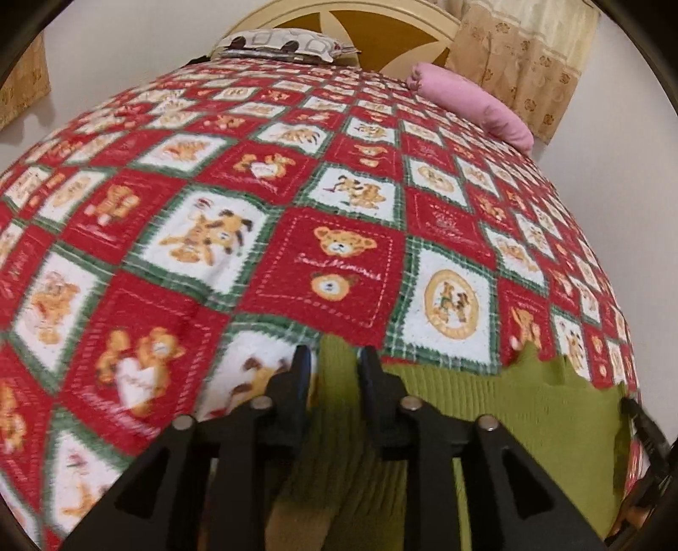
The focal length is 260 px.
Input: Work out how far point (319, 455) is from point (429, 176). Answer in cm.
Output: 29.8
Input: Find the bed and give the pixel.
Output: (296, 190)
Input: Give the pixel coordinates of the sweater.
Output: (529, 416)
Input: What distance separates point (340, 224) from point (288, 349), in cm?
Output: 10.1
